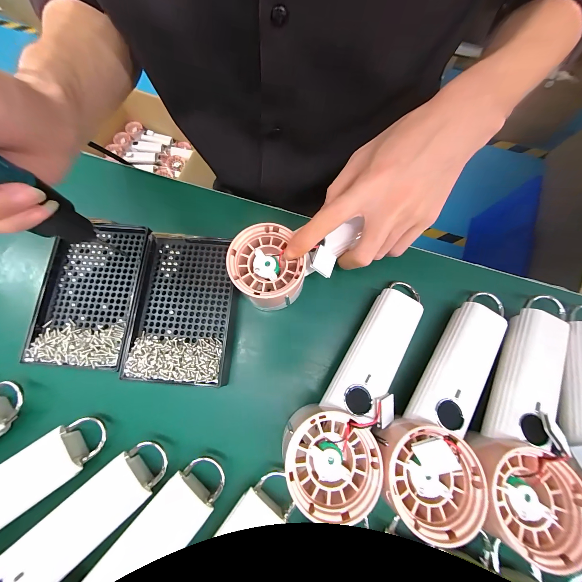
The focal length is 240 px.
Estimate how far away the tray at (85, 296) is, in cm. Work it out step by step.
Endpoints: (105, 223), (68, 367)
Physical size ≈ 14.4 cm
Apparent size = √((105 - 68)² + (367 - 223)²) = 149 px
Depth = focal length · physical size / apparent size = 240 · 14.4 / 149 = 23.2 cm
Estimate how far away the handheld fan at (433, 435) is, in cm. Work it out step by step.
Endpoints: (473, 294), (446, 549)
Physical size ≈ 20.0 cm
Apparent size = √((473 - 446)² + (549 - 294)²) = 256 px
Depth = focal length · physical size / apparent size = 240 · 20.0 / 256 = 18.8 cm
